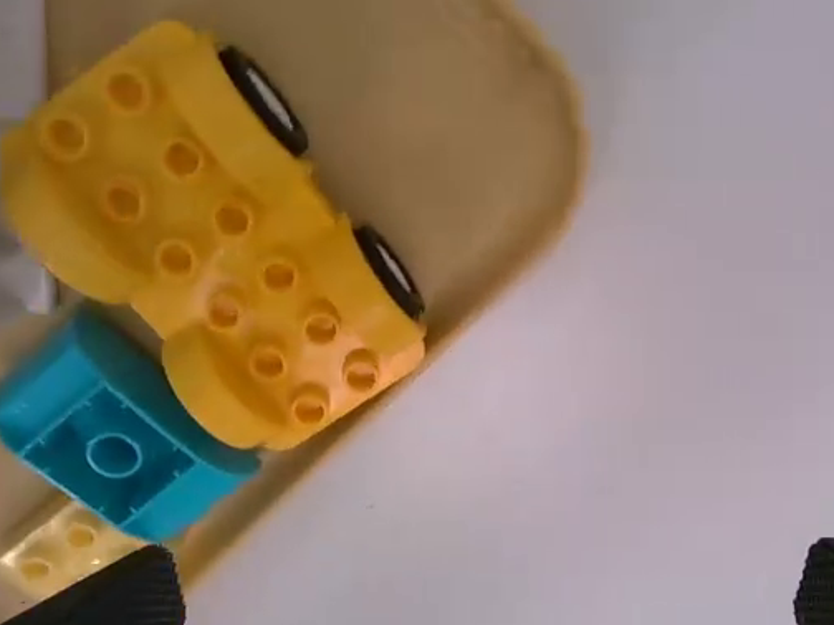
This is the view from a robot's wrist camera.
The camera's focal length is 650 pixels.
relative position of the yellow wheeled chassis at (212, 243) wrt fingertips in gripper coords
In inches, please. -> 2.5 to the left; 1.1 up; 2.9 forward
